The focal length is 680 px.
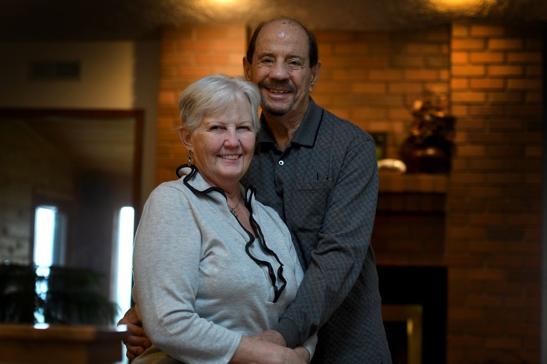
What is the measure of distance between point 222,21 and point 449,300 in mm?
2456

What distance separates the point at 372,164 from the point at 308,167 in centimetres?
18

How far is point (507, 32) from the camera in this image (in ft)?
15.3

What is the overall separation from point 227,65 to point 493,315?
2.48 m

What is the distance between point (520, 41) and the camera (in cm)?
467

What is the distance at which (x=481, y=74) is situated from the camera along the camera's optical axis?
465 cm

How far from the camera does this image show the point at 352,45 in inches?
193

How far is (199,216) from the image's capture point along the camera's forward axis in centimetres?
155

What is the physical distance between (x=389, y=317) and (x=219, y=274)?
3.45m

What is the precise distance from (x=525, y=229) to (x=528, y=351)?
32.1 inches

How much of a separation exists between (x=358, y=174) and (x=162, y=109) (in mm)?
3164

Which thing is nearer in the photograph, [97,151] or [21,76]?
[21,76]

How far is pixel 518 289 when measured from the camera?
4.57 m

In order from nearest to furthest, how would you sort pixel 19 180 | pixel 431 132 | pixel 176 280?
pixel 176 280, pixel 431 132, pixel 19 180

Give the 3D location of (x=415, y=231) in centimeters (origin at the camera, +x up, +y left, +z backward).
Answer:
(-35, -98, -470)

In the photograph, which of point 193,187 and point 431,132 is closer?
point 193,187

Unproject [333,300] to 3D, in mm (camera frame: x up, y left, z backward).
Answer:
(-298, -151, -1707)

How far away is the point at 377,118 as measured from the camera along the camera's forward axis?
488cm

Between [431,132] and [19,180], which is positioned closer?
[431,132]

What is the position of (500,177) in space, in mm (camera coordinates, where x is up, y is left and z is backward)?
(29, -1540, -4617)

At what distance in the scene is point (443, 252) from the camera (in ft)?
15.3

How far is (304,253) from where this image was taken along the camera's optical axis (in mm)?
1849

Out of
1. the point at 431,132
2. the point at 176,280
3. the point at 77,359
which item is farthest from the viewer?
the point at 431,132
